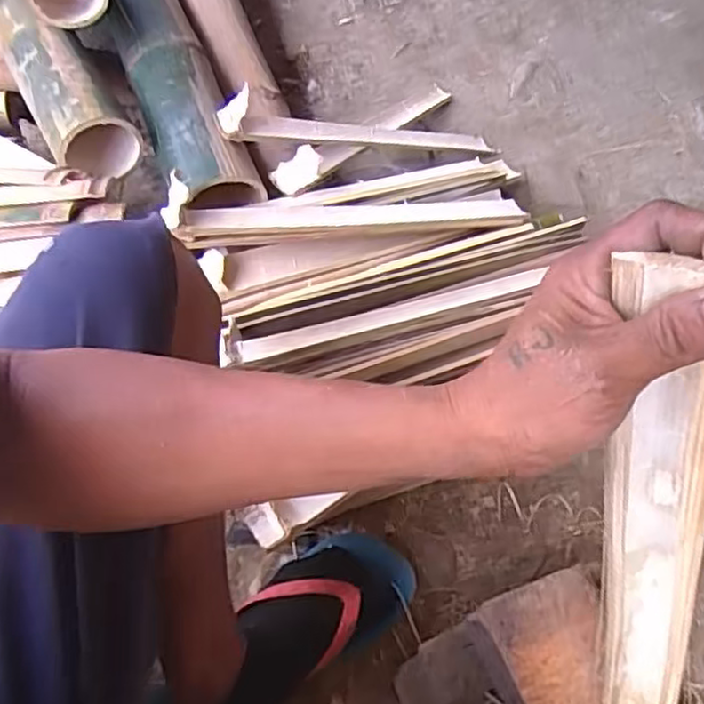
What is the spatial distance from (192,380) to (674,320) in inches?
8.00

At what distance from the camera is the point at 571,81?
1164 mm

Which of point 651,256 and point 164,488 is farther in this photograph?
point 164,488

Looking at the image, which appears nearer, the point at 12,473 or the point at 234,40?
the point at 12,473

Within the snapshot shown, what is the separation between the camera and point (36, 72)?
800mm

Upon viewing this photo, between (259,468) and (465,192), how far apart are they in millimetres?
694

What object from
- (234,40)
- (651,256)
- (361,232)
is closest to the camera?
(651,256)

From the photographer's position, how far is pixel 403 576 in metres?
0.693

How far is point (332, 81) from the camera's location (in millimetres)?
1125

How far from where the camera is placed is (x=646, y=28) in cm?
128.6

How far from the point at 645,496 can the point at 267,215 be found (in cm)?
55.0

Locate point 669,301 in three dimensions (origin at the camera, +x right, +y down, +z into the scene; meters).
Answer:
(0.115, -0.019, 0.244)

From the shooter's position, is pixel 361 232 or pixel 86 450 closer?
pixel 86 450

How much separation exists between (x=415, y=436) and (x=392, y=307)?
18.70 inches

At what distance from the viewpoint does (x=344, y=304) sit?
74.4 cm

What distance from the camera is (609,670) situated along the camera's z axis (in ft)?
1.513

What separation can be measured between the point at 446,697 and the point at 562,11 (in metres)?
1.259

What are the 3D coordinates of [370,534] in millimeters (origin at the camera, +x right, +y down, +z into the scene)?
(20, 189, 738)

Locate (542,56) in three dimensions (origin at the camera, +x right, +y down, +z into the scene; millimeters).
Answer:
(352, -546, 1206)

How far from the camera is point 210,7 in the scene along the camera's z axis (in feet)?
3.504

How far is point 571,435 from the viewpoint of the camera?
0.844 ft

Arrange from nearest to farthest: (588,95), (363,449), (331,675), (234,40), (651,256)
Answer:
(651,256) → (363,449) → (331,675) → (234,40) → (588,95)

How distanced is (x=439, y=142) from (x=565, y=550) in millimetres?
592
